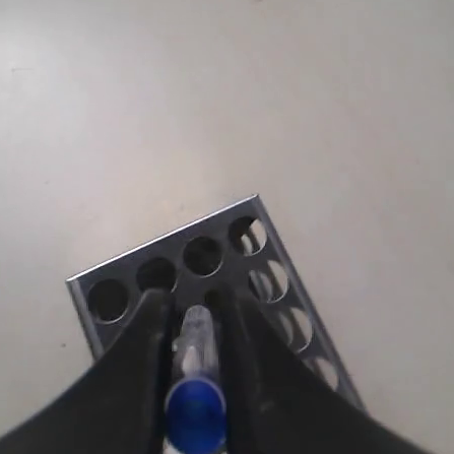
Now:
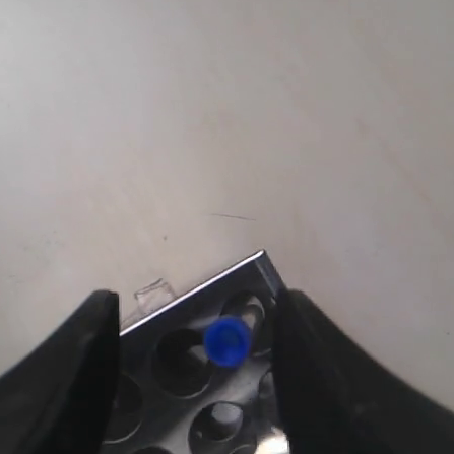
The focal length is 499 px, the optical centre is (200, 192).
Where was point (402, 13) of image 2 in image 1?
[358, 69]
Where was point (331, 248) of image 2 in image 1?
[299, 224]
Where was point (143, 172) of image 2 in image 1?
[169, 161]
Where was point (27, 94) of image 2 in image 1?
[90, 101]
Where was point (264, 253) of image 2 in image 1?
[257, 196]
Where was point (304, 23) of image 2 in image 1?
[289, 70]
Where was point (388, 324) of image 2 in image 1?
[336, 279]
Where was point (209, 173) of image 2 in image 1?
[216, 165]
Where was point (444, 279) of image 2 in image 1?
[377, 252]
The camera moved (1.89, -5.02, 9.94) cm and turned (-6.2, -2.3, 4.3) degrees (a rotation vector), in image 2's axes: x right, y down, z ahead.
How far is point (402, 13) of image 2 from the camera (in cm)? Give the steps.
Same point in image 1: (358, 69)
Lens distortion: small
Without the rotation = (358, 69) rotated by (6.2, 2.3, -4.3) degrees = (374, -5)
Disparity in x = 374 - 402 = -28 px
Pixels from centre = 374 - 200 = 174 px
Depth = (focal length * move right - pixels from centre * move ahead) / disparity = (499 * 1.89 - 174 * 9.94) / (-28) = (943.11 - 1729.56) / (-28) = -786.45 / (-28) = 28.1 cm
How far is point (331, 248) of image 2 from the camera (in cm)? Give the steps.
Same point in image 1: (299, 224)
Lens distortion: small
Without the rotation = (299, 224) rotated by (6.2, 2.3, -4.3) degrees = (320, 162)
Disparity in y = 162 - 248 = -86 px
Pixels from centre = 162 - 192 = -30 px
Depth = (focal length * move down - pixels from centre * move ahead) / disparity = (499 * (-5.02) - (-30) * 9.94) / (-86) = (-2504.98 - (-298.2)) / (-86) = -2206.78 / (-86) = 25.7 cm
